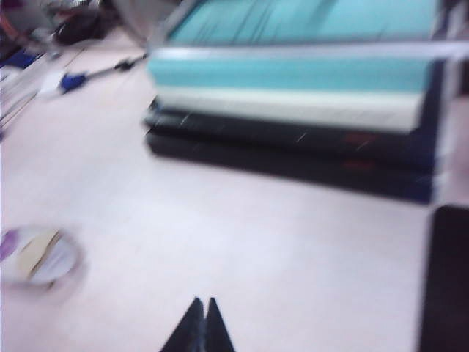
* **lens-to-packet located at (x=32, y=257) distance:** 30.1 cm
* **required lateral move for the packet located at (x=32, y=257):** Left
